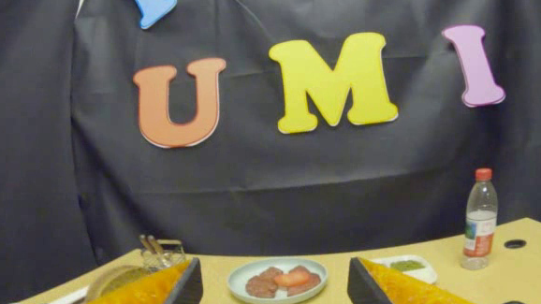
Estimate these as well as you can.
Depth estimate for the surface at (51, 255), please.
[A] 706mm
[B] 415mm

[A]

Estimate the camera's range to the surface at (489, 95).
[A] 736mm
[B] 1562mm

[A]

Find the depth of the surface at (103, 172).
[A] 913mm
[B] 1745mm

[A]

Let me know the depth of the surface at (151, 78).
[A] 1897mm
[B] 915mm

[B]

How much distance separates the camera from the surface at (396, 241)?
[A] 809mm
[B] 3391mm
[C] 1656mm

[A]

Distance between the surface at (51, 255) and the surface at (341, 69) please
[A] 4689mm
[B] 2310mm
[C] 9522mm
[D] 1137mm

[D]

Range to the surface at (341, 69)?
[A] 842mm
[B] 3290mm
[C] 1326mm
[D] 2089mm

[A]

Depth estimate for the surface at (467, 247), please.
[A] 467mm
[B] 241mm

[A]

